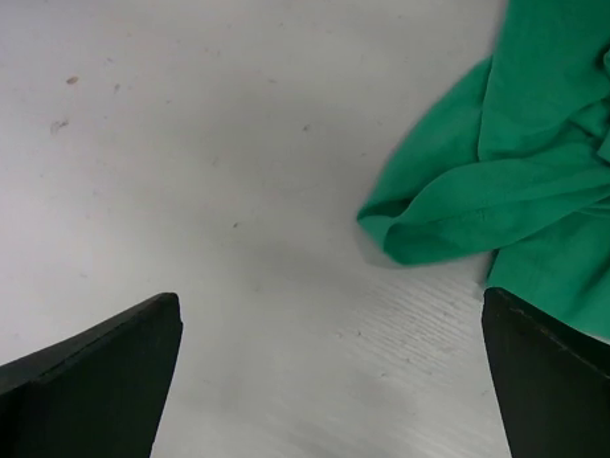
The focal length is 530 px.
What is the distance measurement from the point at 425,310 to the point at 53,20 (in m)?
0.26

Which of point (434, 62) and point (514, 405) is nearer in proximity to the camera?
point (514, 405)

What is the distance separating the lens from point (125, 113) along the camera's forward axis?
283 millimetres

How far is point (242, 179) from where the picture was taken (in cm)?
26.8

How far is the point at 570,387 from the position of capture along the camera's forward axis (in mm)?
85

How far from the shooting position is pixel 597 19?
27.4 cm

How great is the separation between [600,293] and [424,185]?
95 mm

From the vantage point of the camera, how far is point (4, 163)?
0.902ft

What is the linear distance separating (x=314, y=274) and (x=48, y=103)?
0.553 feet

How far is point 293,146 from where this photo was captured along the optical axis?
0.27 meters

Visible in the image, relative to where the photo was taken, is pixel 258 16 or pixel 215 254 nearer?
pixel 215 254

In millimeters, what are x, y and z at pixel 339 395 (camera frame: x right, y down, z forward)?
(16, 74, 230)

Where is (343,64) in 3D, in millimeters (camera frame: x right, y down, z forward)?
(22, -91, 289)

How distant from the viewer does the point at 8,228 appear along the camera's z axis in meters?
0.26

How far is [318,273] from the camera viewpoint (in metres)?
0.25

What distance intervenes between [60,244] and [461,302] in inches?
7.60

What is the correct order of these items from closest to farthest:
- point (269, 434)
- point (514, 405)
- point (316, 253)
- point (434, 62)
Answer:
1. point (514, 405)
2. point (269, 434)
3. point (316, 253)
4. point (434, 62)

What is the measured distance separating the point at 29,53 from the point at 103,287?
143 mm

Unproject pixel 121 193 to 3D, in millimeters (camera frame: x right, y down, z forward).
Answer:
(-90, -17, 267)

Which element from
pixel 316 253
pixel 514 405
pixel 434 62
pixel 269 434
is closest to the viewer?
pixel 514 405

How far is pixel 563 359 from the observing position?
88 millimetres

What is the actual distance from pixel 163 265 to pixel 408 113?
147mm

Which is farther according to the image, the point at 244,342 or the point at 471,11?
the point at 471,11
